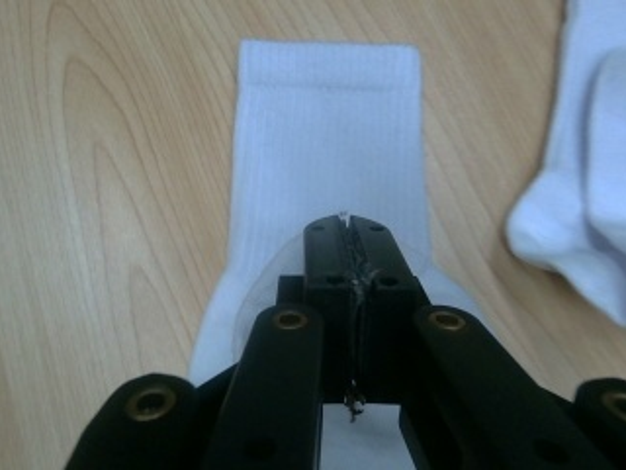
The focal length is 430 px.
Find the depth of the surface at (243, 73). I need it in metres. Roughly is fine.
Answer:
Estimated at 0.16 metres.
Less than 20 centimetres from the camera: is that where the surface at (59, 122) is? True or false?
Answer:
True
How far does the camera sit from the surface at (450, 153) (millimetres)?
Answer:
Looks like 167 millimetres.
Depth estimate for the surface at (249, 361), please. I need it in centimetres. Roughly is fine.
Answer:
I'd say 6 centimetres.
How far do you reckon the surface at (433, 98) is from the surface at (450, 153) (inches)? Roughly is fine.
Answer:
Straight line: 1 inch.
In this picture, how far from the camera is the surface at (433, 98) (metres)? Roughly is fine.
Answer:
0.17 metres, roughly.
